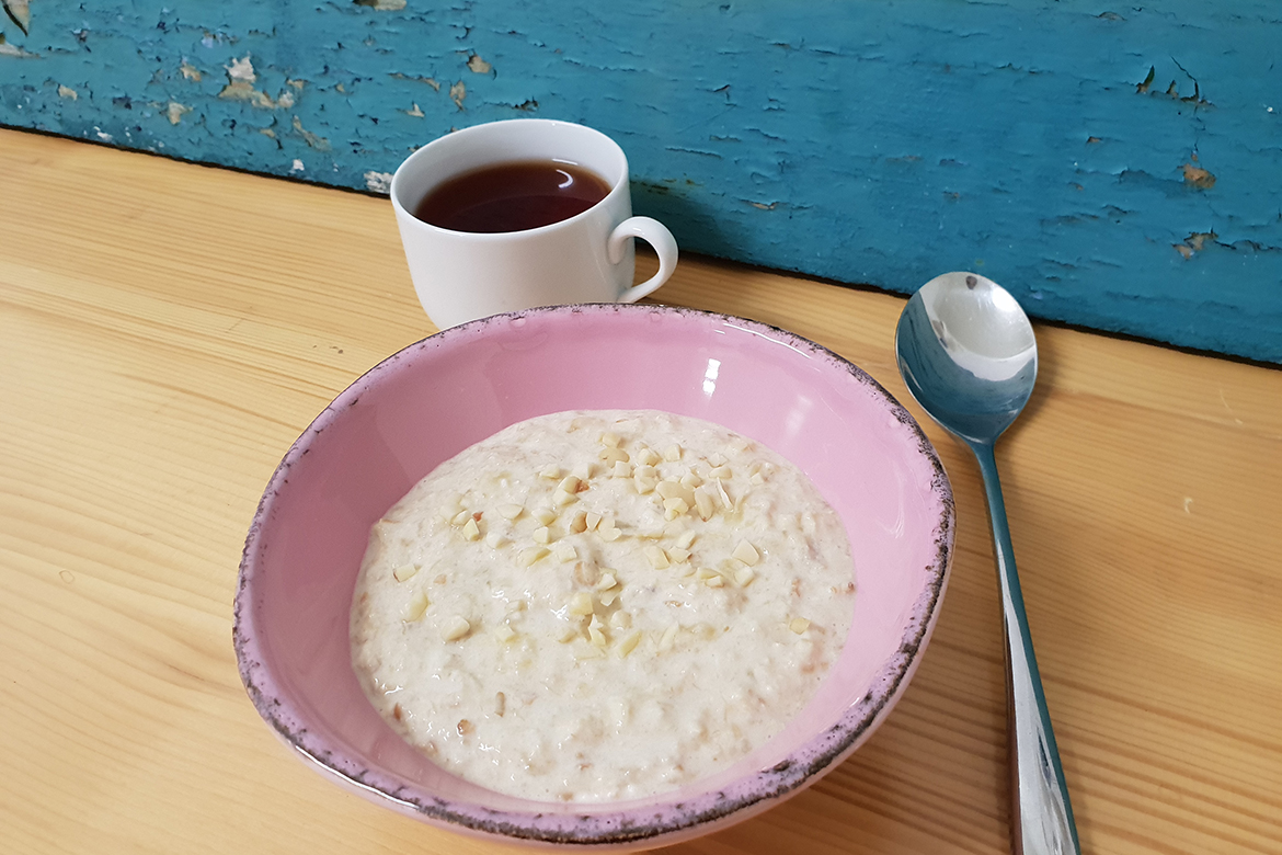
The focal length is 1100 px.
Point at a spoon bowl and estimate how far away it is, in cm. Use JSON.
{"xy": [966, 354], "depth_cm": 37.2}
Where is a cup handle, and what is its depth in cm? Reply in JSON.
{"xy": [653, 240], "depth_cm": 37.8}
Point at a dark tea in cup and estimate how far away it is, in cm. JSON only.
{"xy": [512, 196], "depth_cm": 40.2}
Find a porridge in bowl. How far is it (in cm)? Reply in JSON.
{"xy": [602, 606], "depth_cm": 29.0}
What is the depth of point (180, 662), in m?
0.314
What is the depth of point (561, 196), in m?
0.400
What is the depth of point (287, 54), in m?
0.472
